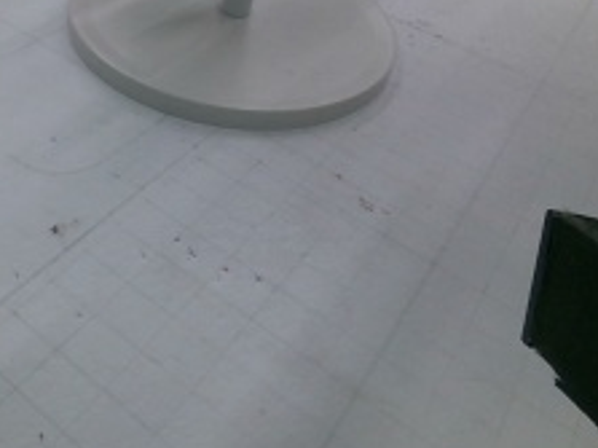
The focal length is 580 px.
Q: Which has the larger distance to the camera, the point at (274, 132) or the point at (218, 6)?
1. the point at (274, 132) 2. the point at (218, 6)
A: 2
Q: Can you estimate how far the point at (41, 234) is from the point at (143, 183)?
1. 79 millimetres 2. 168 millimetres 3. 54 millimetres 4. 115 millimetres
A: 3
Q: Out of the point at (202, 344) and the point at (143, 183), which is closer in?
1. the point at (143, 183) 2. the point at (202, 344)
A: 2
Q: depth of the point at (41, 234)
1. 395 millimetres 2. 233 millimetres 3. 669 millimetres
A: 2
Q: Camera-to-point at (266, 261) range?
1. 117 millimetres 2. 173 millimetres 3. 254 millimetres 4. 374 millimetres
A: 3
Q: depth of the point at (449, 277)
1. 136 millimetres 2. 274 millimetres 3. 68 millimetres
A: 2
